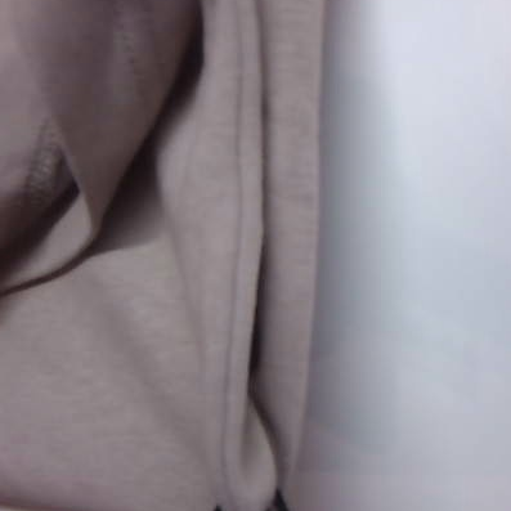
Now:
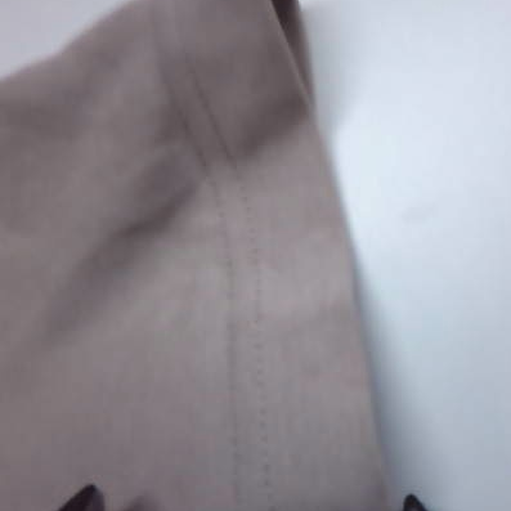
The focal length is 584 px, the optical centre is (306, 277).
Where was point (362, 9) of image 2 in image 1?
out of view
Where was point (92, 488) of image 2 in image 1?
on the gripper
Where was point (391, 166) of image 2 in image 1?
out of view
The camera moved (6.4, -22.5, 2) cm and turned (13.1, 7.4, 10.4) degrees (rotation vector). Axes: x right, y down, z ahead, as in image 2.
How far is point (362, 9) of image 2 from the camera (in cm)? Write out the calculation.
Match in image 1: out of view, so can't triangulate
Estimated depth ≈ 12.4 cm
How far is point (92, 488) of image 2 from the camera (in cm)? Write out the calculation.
Match in image 1: it moves with the camera, so can't triangulate
Estimated depth ≈ 9.1 cm
